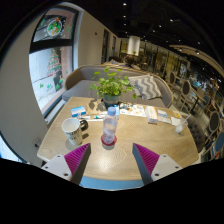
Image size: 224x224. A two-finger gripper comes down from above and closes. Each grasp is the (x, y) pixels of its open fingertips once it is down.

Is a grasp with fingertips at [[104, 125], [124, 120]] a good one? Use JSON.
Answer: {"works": false, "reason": "misses"}

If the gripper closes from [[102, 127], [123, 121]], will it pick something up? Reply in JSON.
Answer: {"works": false, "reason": "misses"}

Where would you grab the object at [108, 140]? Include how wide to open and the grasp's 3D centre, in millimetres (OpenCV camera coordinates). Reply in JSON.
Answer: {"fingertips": [[101, 118], [120, 113]], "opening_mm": 86, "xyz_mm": [-6, 18, 350]}

